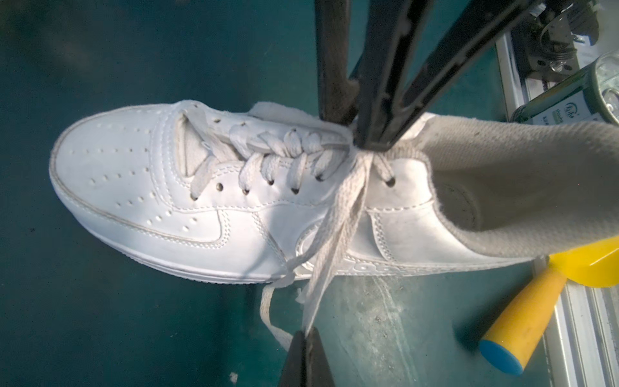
Q1. What's the as-the-crow-flies distance from the surface at (190, 231) to the surface at (343, 40)? Measure in centimetres. Digits only.
A1. 10.1

Q2. What's the distance from my viewpoint to the surface at (171, 215)? Measure in centimetres. Digits only.
A2. 10.8

Q3. Less than 20 cm between the lens and the surface at (366, 136)? Reply YES or NO.
A3. YES.

Q4. Find the depth of the surface at (103, 268). Measure in centimetres. Digits only.
A4. 14.6

Q5. distance from camera to the surface at (100, 61)? Measure in centimetres. Digits only.
A5. 17.2

Q6. I need to know: is the surface at (343, 40) nearer the camera than the surface at (190, 231) is? Reply YES or NO.
A6. YES.

Q7. From this vantage point, how far off is the surface at (279, 38)? Measure in centimetres. Digits only.
A7. 20.2

Q8. How far apart, point to point, are the surface at (366, 136) and the surface at (103, 268)? Measure in centimetres. Digits only.
A8. 18.3

